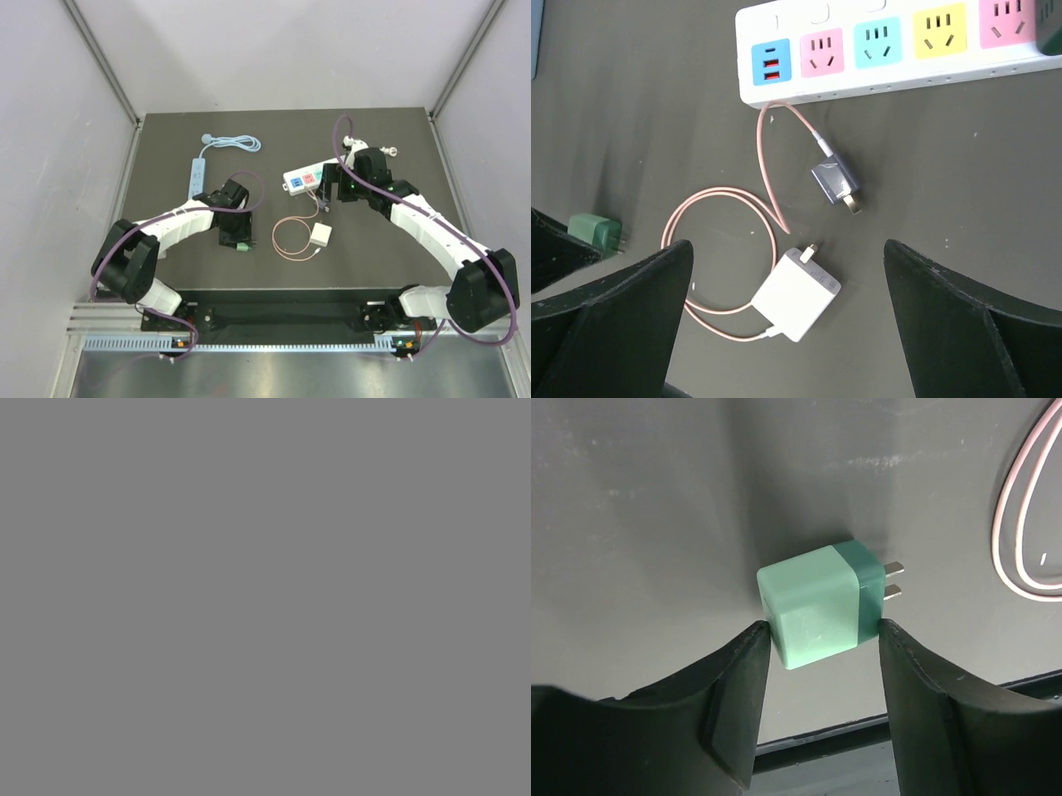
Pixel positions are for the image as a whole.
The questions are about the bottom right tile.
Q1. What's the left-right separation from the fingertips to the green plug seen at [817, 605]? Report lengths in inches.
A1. left 0.1 inches

